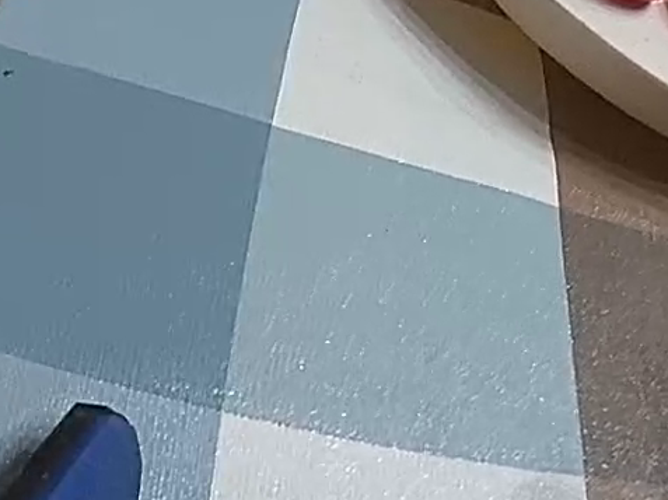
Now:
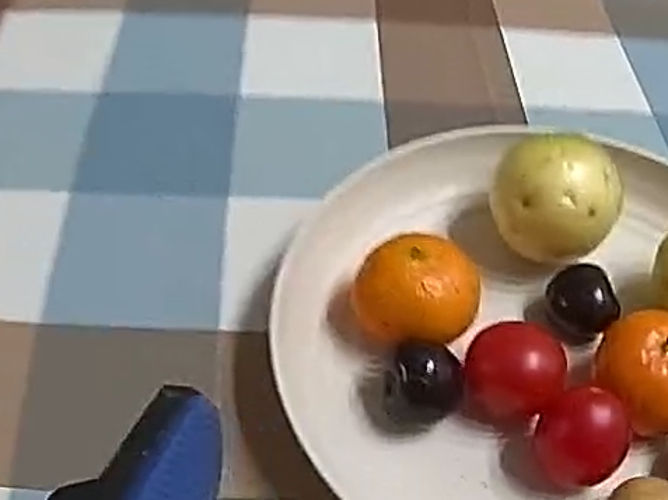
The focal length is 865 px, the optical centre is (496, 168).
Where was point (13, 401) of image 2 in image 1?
out of view
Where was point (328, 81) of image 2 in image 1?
out of view
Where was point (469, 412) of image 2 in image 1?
out of view
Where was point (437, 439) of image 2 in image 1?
out of view
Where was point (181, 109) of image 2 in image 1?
out of view
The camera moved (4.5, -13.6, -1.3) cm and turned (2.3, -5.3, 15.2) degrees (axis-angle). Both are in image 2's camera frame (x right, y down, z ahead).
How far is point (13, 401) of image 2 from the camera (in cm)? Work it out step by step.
Same point in image 1: out of view, so can't triangulate
Estimated depth ~ 24.3 cm
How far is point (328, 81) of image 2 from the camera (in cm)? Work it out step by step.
Same point in image 1: out of view, so can't triangulate
Estimated depth ~ 39.4 cm
